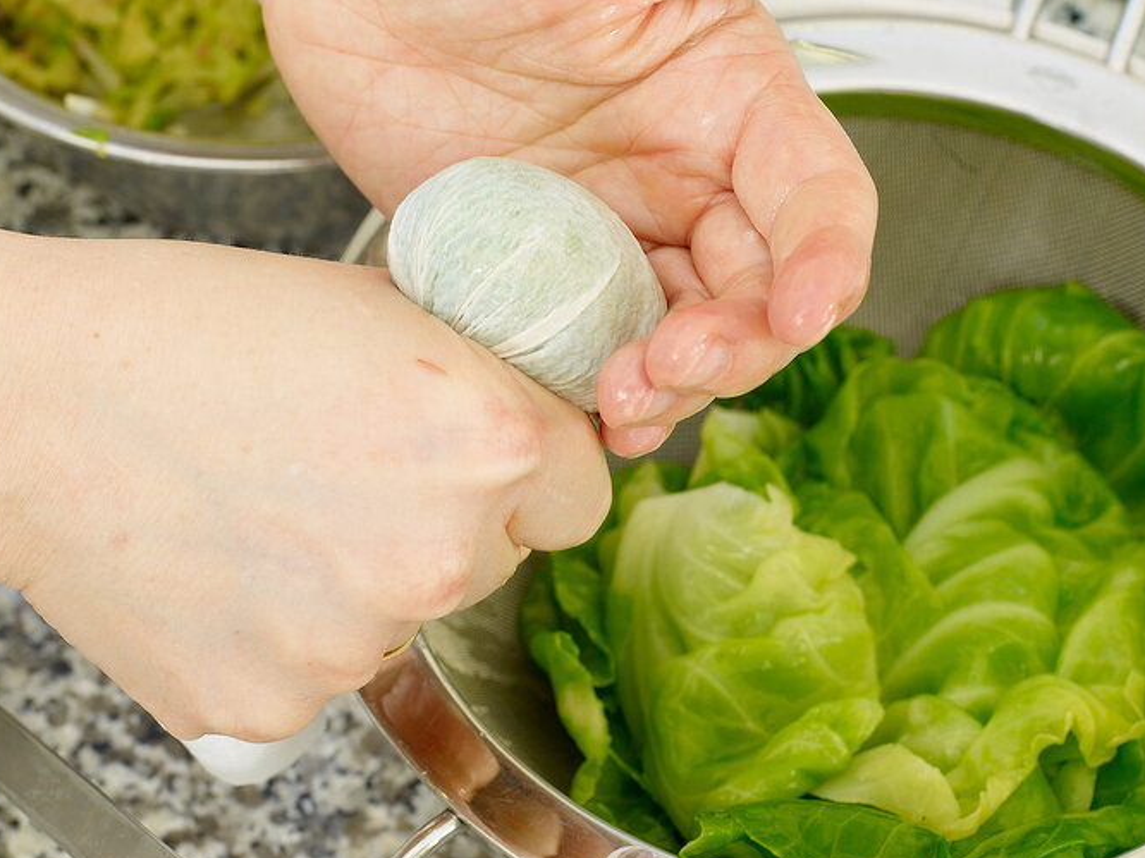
Taking depth into account, the spot at (243, 846) and the cabbage ball near (526, 269) are fourteen centimetres apart.
Of the cabbage ball near (526, 269) and the spot at (243, 846), the camera is closer to the cabbage ball near (526, 269).
Measured from the camera, the spot at (697, 169) is forty-one centimetres away.
The spot at (330, 668) has a depth from the camera of thirty-six centimetres.
Straight-line distance, the spot at (471, 410) to the spot at (330, 668): five centimetres.
The spot at (471, 410) appears at a camera distance of thirty-five centimetres.
